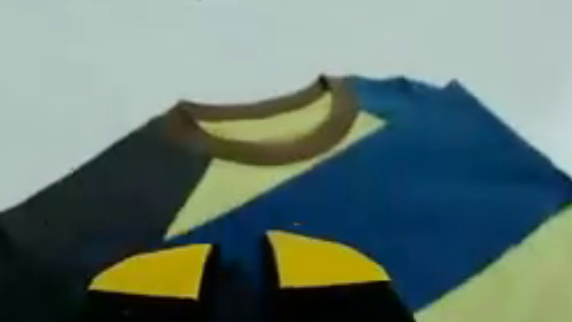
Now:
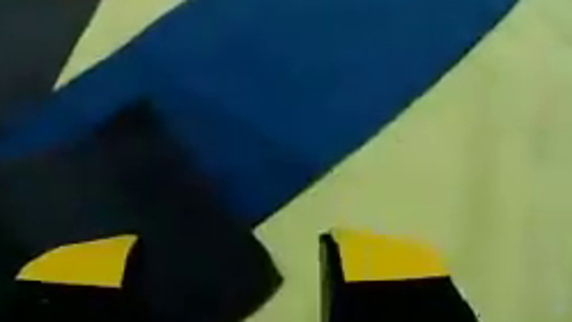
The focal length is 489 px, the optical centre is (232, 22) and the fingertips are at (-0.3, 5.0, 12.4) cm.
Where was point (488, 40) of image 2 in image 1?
[511, 253]
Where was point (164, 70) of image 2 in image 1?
[255, 242]
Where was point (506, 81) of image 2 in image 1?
[517, 289]
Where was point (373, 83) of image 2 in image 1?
[413, 280]
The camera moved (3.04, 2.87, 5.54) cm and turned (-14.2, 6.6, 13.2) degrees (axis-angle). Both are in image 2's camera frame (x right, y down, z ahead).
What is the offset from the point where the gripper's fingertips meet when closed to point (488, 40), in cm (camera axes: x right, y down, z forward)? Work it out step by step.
Match in image 1: (511, 253)
Lens distortion: too large to triangulate
Depth by eye ≈ 21.3 cm
Right of the camera ≈ 12.4 cm
Down from the camera ≈ 0.8 cm
Offset = (right, down, depth) - fingertips = (12.4, 0.8, 21.3) - (-0.3, 5.0, 12.4) = (12.7, -4.2, 8.9) cm
Between the fingers? no
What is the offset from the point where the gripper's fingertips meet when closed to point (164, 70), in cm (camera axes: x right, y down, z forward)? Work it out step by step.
Match in image 1: (255, 242)
Lens distortion: too large to triangulate
Depth by eye ≈ 19.8 cm
Right of the camera = (x - centre x) × depth / focal length = (164 - 232) × 19.8 / 489 = -2.8 cm
Down from the camera = (y - centre y) × depth / focal length = (70 - 22) × 19.8 / 489 = 1.9 cm
Offset = (right, down, depth) - fingertips = (-2.8, 1.9, 19.8) - (-0.3, 5.0, 12.4) = (-2.5, -3.1, 7.4) cm
Between the fingers? no
